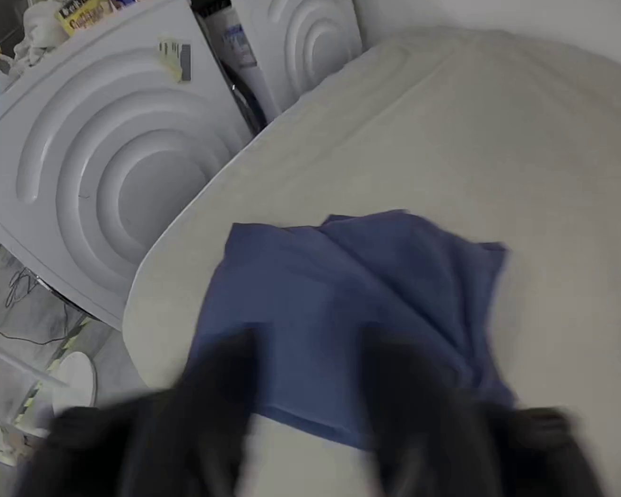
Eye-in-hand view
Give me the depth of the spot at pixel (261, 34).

49.7cm

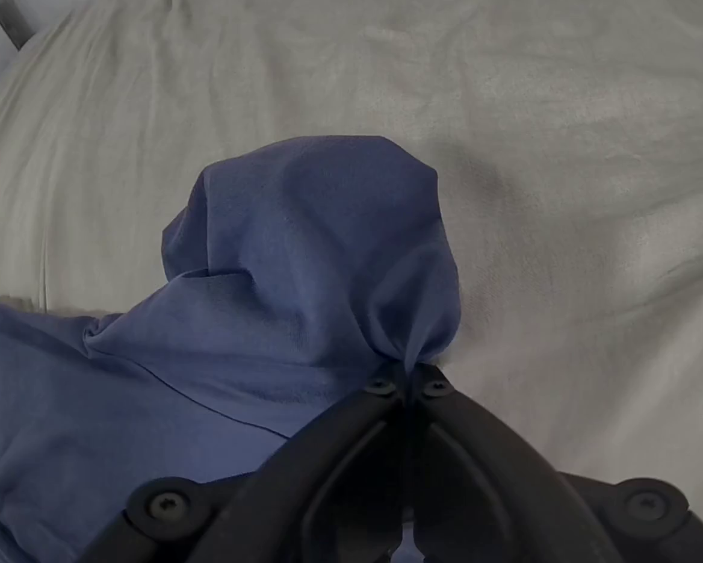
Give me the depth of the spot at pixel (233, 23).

25.5cm

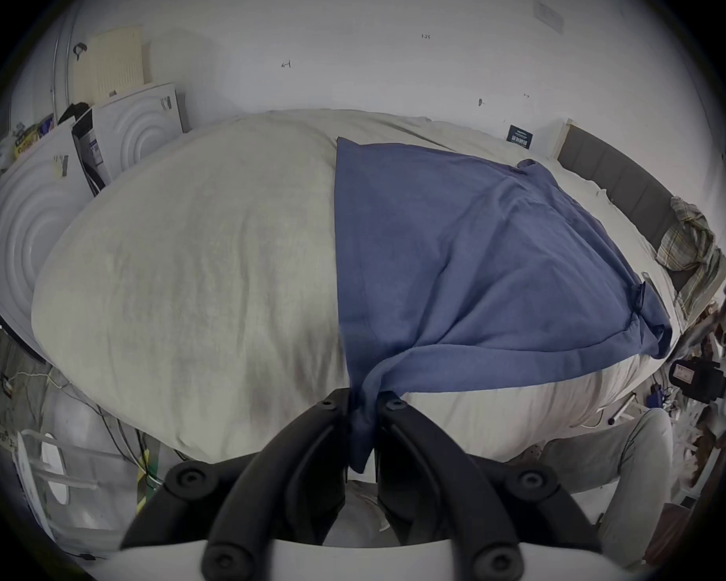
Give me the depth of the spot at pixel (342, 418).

8.0cm

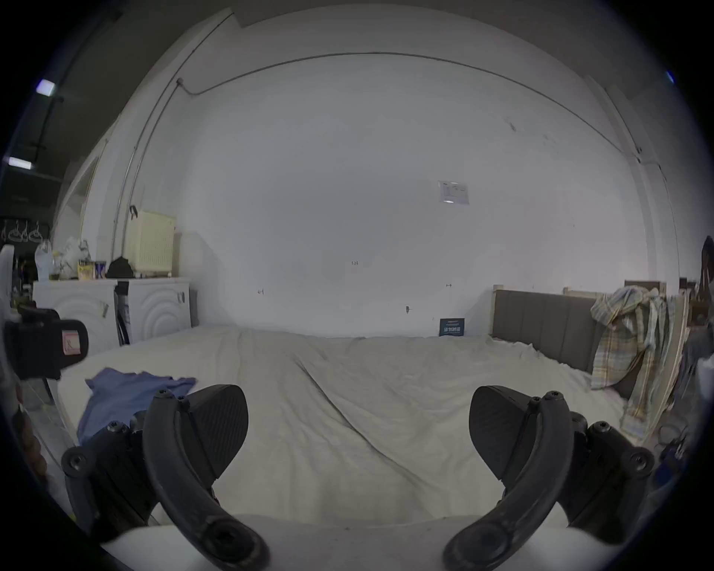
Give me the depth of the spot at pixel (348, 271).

132.0cm

